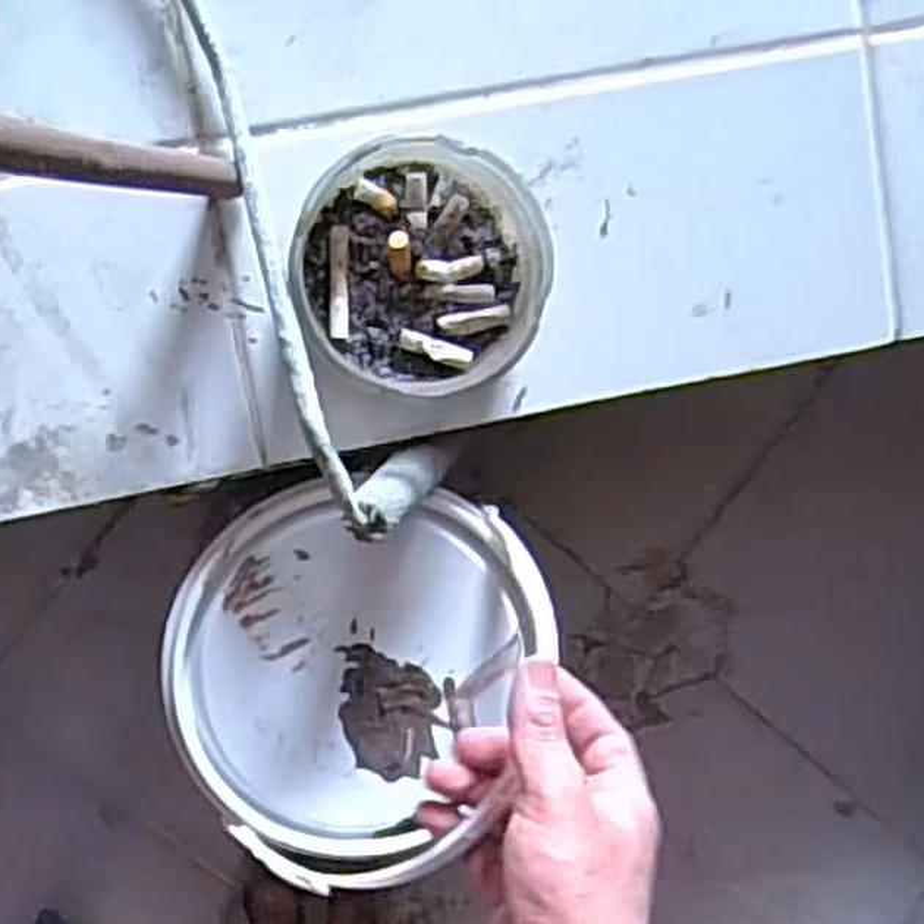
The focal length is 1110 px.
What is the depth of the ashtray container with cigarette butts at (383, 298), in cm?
46.5
